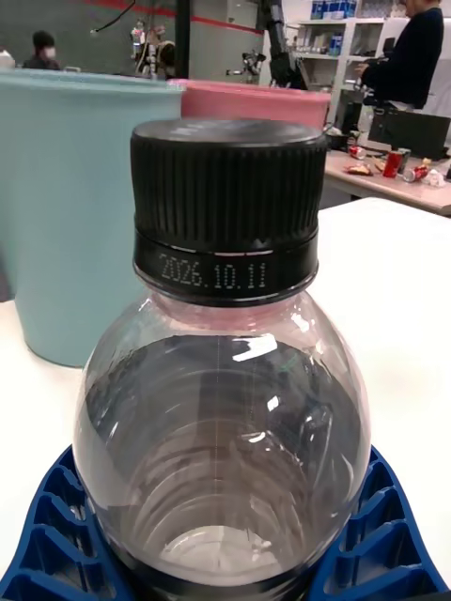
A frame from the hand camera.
In this image, the depth of the spot at (248, 4) is roughly 6.43 m.
The segment joining the spot at (363, 7) and the spot at (374, 422) has a length of 7.57 m.
From the viewpoint of this photo, the spot at (41, 320) is 0.31 m away.
From the lens, the spot at (363, 7) is about 5.79 m away.
From the spot at (41, 320) to the spot at (248, 4) it is 8.10 m.
Of the spot at (204, 18) and the spot at (387, 80), the one in front from the camera's view is the spot at (387, 80).
